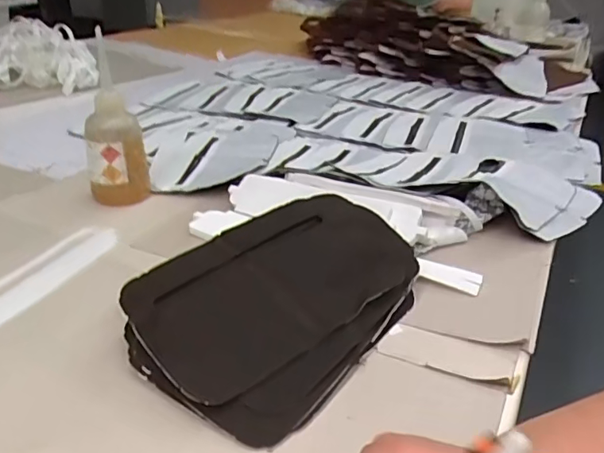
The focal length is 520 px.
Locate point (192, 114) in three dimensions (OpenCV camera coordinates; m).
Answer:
(-0.191, -0.197, 0.903)

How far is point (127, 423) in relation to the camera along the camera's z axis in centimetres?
31.5

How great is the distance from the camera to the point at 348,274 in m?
0.411

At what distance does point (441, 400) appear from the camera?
0.338m

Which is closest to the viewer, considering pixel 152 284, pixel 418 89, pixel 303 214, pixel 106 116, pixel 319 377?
pixel 319 377

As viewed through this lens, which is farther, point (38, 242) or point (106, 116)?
point (106, 116)

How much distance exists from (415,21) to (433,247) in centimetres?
98.7

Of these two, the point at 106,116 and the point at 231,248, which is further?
the point at 106,116

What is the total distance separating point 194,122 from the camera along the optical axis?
848mm

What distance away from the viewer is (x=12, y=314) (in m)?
0.411

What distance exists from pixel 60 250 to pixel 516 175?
538 millimetres

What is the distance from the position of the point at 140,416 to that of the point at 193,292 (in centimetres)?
9.4

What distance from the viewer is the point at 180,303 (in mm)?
373

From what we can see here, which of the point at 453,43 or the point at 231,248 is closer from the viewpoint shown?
the point at 231,248

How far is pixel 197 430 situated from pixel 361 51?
1.261m

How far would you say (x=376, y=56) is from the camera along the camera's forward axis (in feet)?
4.340

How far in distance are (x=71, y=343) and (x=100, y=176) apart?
0.254 meters

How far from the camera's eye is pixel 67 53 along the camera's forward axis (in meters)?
1.036

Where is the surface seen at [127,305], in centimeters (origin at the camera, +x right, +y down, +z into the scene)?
(-12.6, 5.7, 37.2)

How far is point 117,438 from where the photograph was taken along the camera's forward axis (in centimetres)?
30.7

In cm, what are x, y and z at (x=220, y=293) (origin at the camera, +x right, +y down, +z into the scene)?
(-6.0, 4.9, 37.9)

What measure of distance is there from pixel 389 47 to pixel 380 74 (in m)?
0.072

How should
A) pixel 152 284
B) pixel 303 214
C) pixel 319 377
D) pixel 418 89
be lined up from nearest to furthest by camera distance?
pixel 319 377 → pixel 152 284 → pixel 303 214 → pixel 418 89
